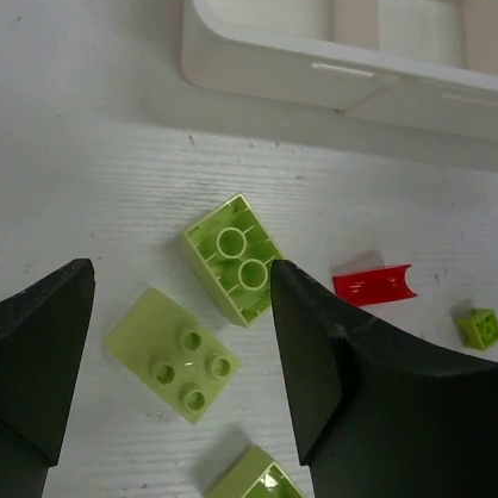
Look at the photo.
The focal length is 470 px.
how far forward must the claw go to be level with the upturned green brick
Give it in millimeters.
around 27 mm
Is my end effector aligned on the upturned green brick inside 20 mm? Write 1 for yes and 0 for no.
0
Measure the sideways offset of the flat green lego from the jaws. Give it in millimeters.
left 7 mm
